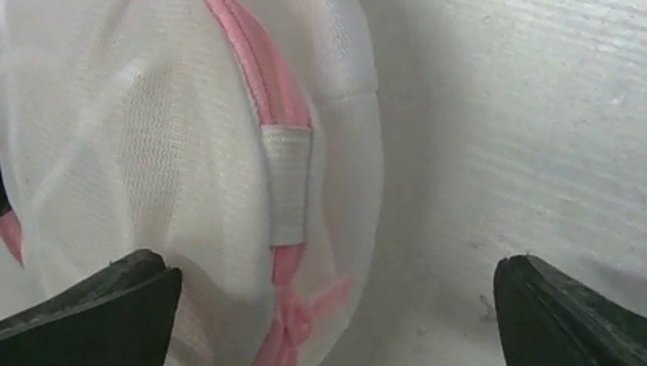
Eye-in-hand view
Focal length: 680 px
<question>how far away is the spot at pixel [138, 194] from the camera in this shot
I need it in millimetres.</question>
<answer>about 157 mm</answer>
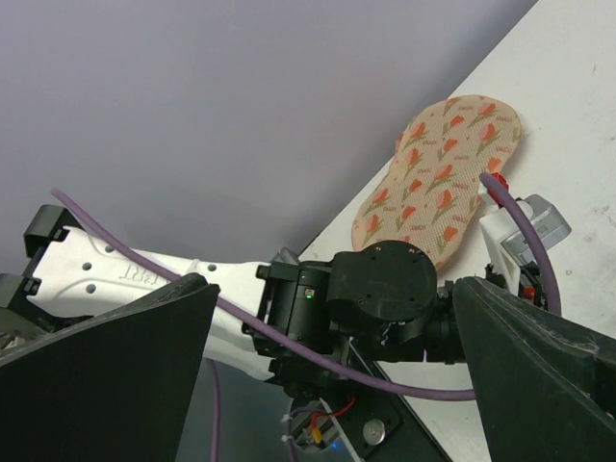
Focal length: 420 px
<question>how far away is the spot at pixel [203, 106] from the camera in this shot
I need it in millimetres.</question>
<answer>about 605 mm</answer>
